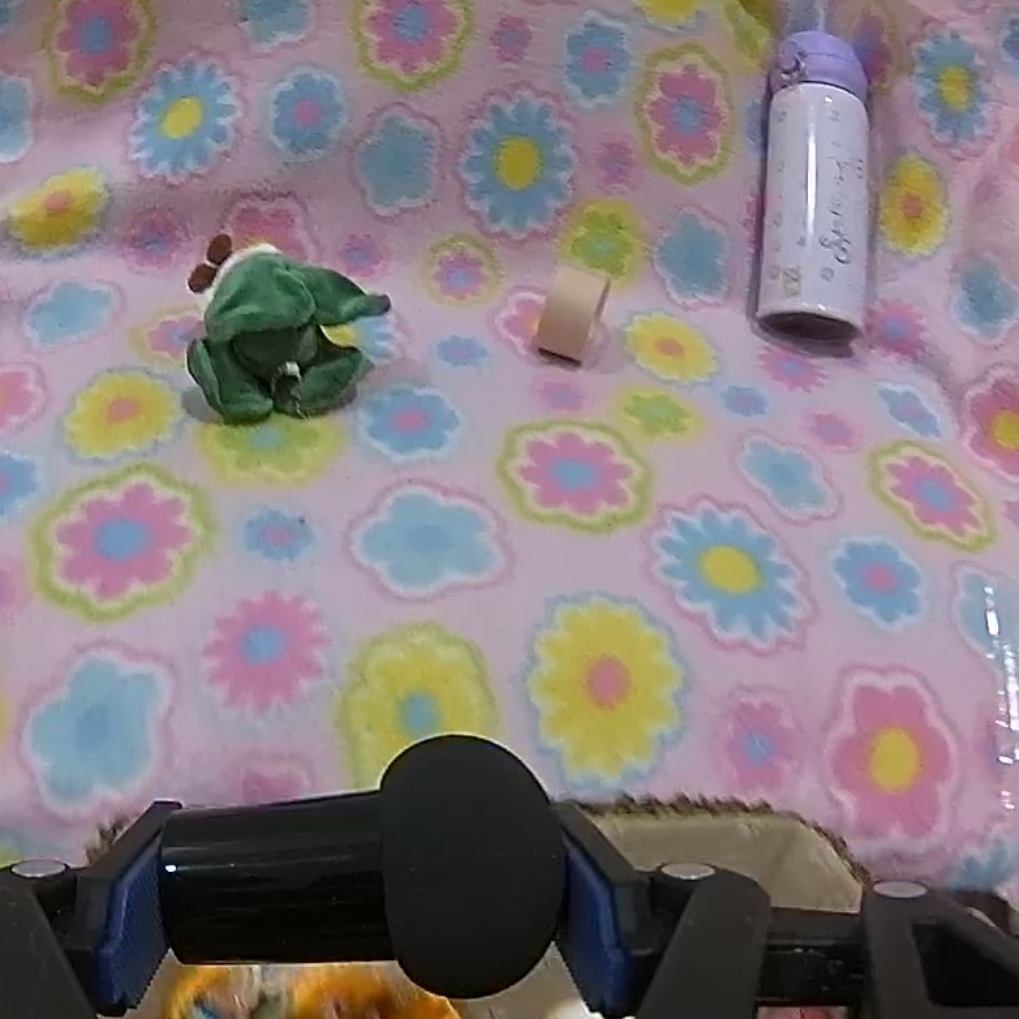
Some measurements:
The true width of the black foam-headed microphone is 0.024 metres.
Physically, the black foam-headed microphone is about 0.035 metres in length.
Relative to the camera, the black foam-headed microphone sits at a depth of 0.122 metres.
